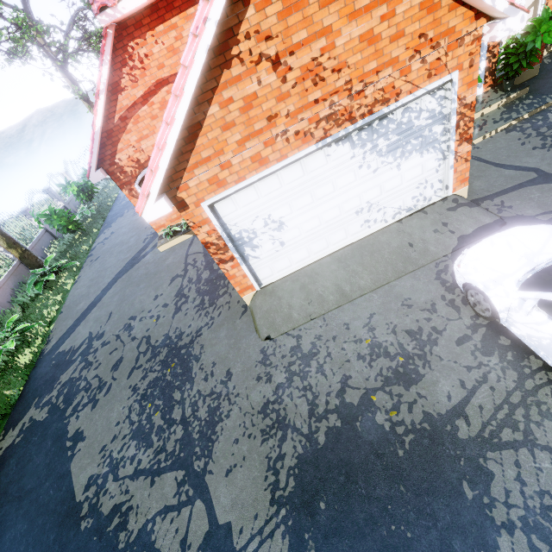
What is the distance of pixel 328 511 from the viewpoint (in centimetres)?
374

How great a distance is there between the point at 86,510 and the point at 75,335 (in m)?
5.78

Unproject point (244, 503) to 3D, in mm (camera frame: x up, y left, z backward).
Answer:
(-3435, 476, -4172)

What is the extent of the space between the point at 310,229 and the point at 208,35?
149 inches

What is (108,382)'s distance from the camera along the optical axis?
7070 mm

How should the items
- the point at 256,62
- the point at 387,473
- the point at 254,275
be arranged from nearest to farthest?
the point at 387,473
the point at 256,62
the point at 254,275

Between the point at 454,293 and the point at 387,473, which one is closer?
the point at 387,473

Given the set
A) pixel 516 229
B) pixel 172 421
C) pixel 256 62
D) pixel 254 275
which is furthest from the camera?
pixel 254 275

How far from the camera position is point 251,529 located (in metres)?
3.93

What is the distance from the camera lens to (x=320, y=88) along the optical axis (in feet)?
14.8

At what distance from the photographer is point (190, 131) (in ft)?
14.5

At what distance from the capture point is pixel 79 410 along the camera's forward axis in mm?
6785

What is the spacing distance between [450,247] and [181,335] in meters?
6.71

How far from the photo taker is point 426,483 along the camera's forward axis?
3568mm

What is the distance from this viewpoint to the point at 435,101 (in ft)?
17.2

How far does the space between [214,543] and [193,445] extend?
1.47m

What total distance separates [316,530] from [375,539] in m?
0.75

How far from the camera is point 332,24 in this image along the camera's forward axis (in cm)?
405

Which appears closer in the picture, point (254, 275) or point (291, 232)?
point (291, 232)

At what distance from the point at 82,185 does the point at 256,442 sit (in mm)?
20769

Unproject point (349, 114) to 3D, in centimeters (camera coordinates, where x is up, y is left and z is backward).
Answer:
(286, -130, -488)

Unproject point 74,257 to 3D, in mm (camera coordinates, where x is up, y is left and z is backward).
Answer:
(954, 10358, -14195)

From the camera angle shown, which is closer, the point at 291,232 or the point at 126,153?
the point at 291,232
